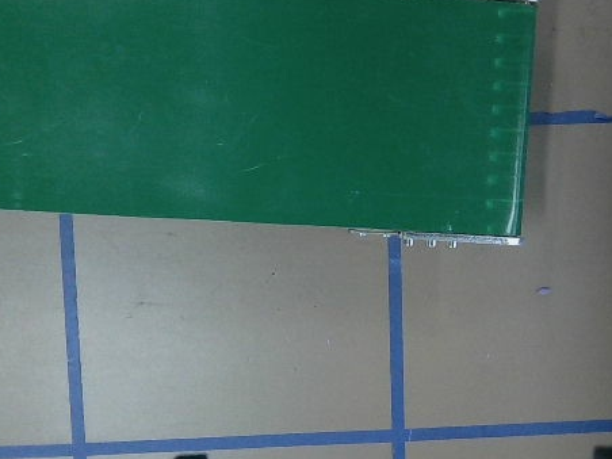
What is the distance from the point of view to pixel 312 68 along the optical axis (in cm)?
40.2

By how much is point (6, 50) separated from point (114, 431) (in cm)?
28.9

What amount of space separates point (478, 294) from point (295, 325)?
0.477 feet

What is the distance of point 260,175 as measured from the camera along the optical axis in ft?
1.334

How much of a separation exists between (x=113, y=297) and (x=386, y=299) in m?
0.211

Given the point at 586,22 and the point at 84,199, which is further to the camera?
the point at 586,22

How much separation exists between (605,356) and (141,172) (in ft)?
1.242

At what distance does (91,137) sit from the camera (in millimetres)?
409

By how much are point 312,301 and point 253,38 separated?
0.201 meters

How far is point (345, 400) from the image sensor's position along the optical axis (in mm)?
494

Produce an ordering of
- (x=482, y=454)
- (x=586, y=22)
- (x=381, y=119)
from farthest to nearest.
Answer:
(x=482, y=454) > (x=586, y=22) > (x=381, y=119)

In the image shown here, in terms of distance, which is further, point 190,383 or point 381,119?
point 190,383

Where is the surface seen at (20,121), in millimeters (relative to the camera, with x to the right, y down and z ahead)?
(-180, -69, 411)

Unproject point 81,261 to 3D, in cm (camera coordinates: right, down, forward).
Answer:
(-17.0, 2.5, 49.3)

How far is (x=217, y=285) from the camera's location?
1.610 ft

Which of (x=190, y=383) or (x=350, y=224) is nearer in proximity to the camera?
(x=350, y=224)

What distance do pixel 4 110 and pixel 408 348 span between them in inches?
12.94

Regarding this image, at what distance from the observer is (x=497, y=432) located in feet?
1.614

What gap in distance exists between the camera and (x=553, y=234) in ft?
1.568

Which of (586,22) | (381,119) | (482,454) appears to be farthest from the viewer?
(482,454)

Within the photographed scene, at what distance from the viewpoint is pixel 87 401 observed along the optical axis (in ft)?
1.646

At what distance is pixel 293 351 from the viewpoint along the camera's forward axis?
0.493 m

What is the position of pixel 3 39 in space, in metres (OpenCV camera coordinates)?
(-0.190, -0.120, 0.408)
